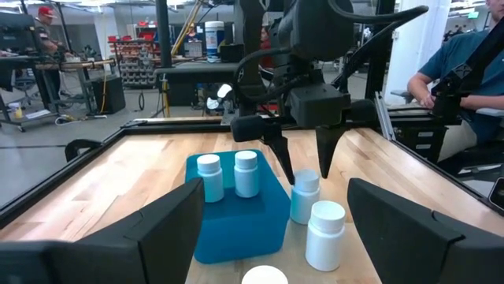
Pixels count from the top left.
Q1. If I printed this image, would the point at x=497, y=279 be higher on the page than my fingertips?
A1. no

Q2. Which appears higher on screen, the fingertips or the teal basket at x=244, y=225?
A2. the fingertips

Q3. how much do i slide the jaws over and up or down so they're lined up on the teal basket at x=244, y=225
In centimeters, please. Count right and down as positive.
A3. (-2.2, +12.7)

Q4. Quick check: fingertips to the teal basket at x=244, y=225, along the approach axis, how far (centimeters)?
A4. 14.1

